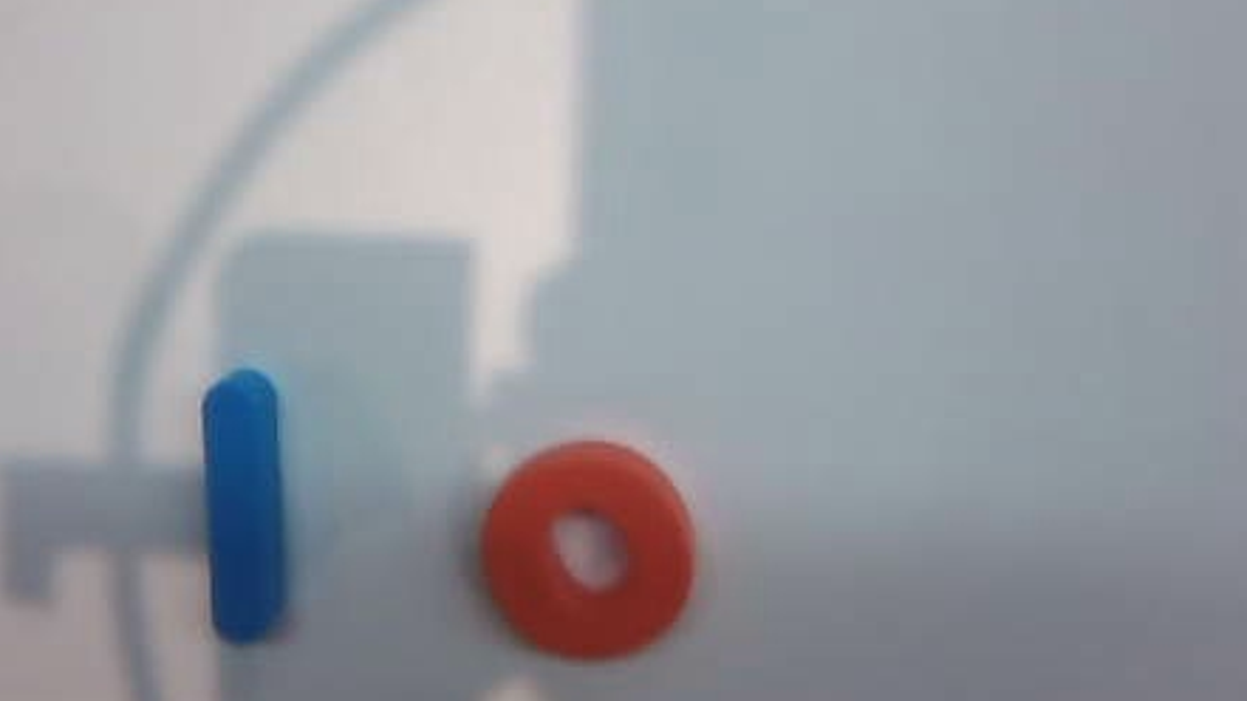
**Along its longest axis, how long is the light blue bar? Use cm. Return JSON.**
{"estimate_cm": 3.3}

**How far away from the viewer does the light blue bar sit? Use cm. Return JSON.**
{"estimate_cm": 15.2}

